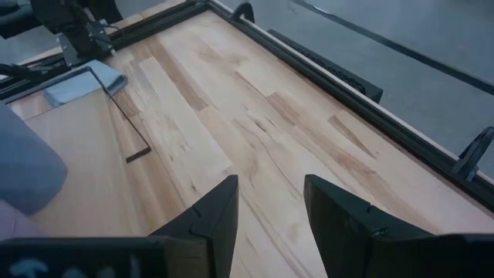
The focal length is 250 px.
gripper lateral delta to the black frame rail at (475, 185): right by 28.4 cm
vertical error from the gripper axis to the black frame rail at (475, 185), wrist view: down by 11.2 cm
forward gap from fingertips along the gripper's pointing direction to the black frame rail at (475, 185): 18.4 cm
